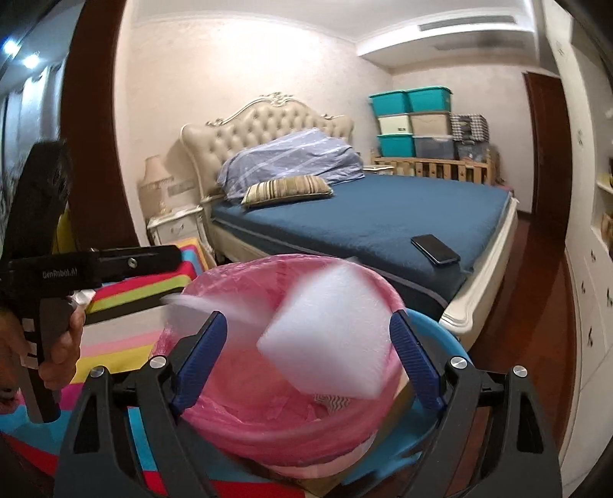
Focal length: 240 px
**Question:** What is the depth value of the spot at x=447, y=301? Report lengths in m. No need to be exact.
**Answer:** 0.5 metres.

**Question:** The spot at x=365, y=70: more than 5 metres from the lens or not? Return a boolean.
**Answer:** False

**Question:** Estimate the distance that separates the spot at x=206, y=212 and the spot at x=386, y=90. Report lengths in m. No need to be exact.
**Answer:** 3.5 metres.

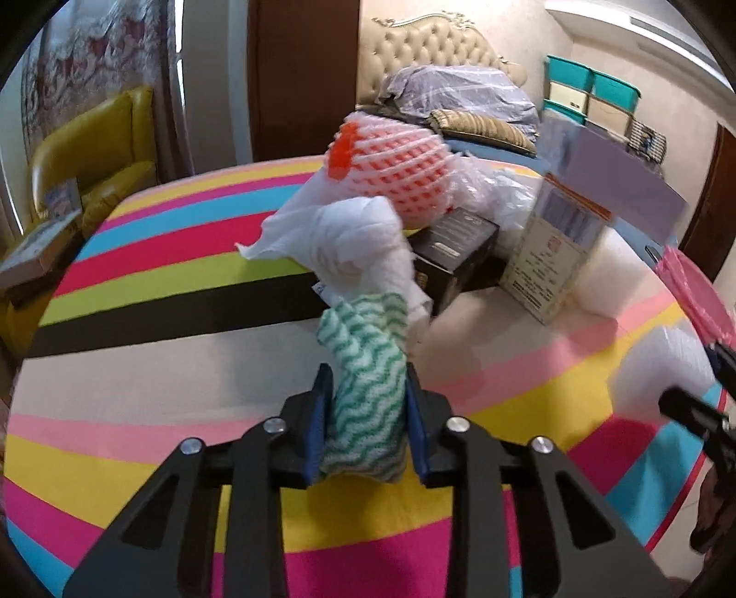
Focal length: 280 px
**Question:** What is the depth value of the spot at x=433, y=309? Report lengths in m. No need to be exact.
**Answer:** 0.2 metres.

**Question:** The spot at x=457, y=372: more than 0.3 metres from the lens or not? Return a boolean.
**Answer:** False

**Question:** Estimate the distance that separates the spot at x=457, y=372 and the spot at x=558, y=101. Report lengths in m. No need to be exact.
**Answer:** 3.8 metres.

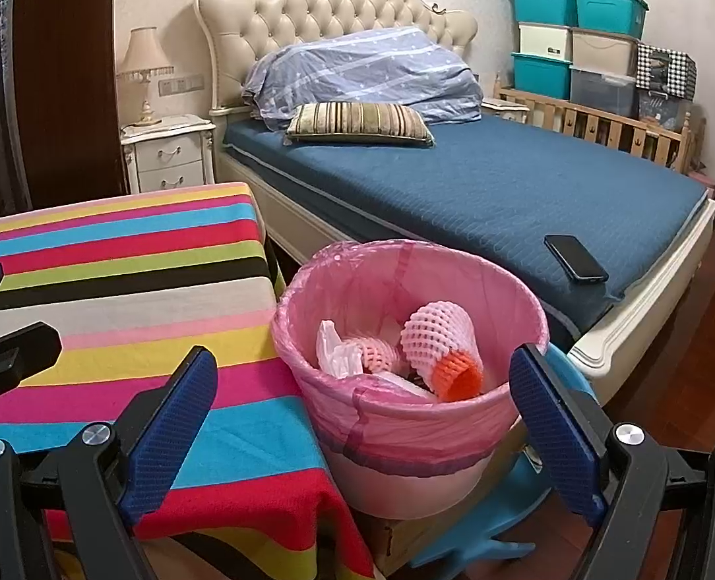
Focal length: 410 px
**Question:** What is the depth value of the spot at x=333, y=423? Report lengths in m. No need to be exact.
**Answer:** 0.3 metres.

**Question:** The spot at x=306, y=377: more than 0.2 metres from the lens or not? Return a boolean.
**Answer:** True

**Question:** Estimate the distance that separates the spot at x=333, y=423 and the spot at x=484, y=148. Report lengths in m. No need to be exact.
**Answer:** 1.5 metres.

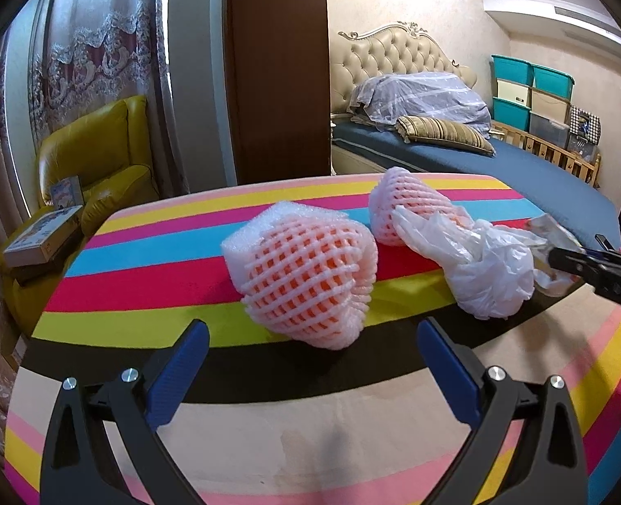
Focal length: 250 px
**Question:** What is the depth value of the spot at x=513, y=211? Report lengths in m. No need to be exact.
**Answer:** 0.3 metres.

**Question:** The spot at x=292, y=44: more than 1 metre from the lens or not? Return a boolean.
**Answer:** False

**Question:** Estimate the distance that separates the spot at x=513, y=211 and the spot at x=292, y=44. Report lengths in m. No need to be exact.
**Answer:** 0.6 metres.

